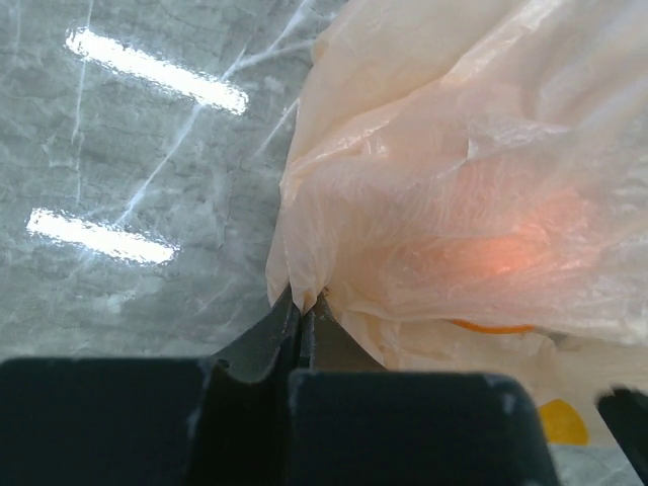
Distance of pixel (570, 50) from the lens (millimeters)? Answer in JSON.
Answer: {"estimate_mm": 177}
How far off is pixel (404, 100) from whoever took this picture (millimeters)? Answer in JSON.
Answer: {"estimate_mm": 172}
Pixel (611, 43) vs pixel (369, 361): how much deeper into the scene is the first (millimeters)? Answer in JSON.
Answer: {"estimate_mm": 103}
